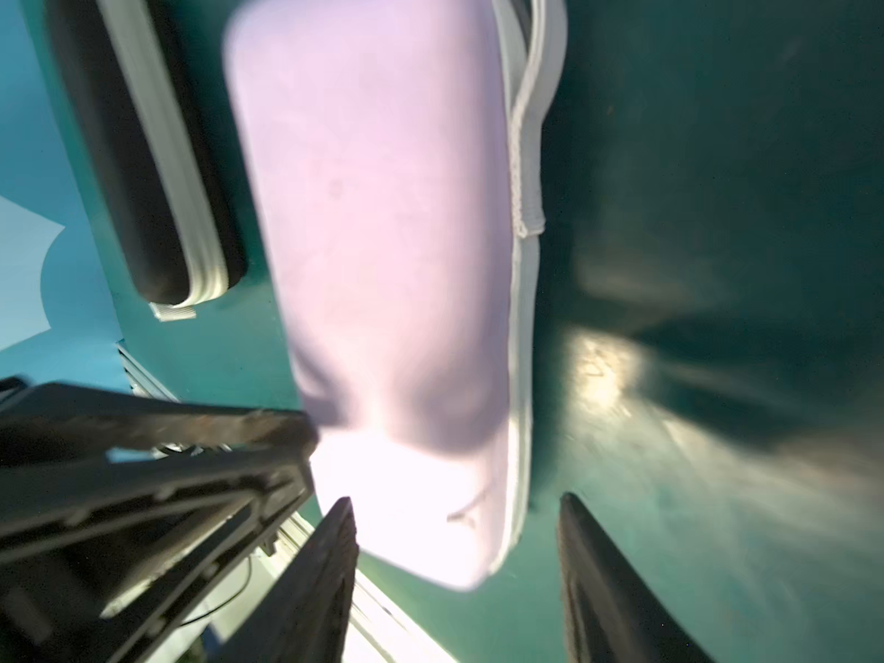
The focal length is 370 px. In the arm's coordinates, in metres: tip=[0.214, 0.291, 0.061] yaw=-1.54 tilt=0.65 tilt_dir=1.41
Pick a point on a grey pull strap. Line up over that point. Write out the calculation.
Grey pull strap: at (529, 145)
Where the gripper would land: (506, 458)
Error right in the picture ≈ -0.003 m
Error up in the picture ≈ 0.086 m
Picture right, in the arm's axes = (cos(yaw), sin(yaw)) = (cos(-1.54), sin(-1.54)) = (0.031, -1.000)
Picture up, in the arm's axes = (-sin(yaw), cos(yaw)) = (1.000, 0.031)
Move = error right × picture right + error up × picture up = -0.003 × (0.031, -1.000) + 0.086 × (1.000, 0.031) = (0.086, 0.006) m
Goal = tip + move = (0.214, 0.291) + (0.086, 0.006) = (0.300, 0.297) m
Length of the move = √(0.086² + 0.006²) = 0.086 m
Lined up before moving (within 0.02 m)? 0.086 ≥ 0.02, so no
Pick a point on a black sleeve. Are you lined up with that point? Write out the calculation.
Black sleeve: at (147, 172)
Where the gripper would land: (506, 458)
Error right in the picture ≈ -0.218 m
Error up in the picture ≈ 0.078 m
Picture right, in the arm's axes = (cos(yaw), sin(yaw)) = (cos(-1.54), sin(-1.54)) = (0.031, -1.000)
Picture up, in the arm's axes = (-sin(yaw), cos(yaw)) = (1.000, 0.031)
Move = error right × picture right + error up × picture up = -0.218 × (0.031, -1.000) + 0.078 × (1.000, 0.031) = (0.071, 0.220) m
Goal = tip + move = (0.214, 0.291) + (0.071, 0.220) = (0.285, 0.511) m
Length of the move = √(0.071² + 0.220²) = 0.231 m
Lined up (within 0.02 m)? 0.231 ≥ 0.02, so no
